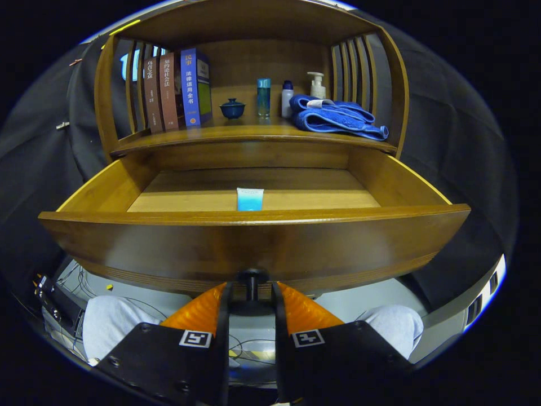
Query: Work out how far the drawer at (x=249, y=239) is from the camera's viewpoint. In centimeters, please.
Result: About 11 cm from the camera.
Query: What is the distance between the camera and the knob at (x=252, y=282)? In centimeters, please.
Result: Estimated at 12 cm.
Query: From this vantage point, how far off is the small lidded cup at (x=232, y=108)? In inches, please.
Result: Looks like 16 in.
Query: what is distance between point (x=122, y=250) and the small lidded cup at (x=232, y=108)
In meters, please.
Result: My estimate is 0.44 m.
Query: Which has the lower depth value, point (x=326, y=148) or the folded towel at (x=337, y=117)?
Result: That's the folded towel at (x=337, y=117).
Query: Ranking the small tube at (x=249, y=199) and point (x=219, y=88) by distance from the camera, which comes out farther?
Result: I'd go with point (x=219, y=88).
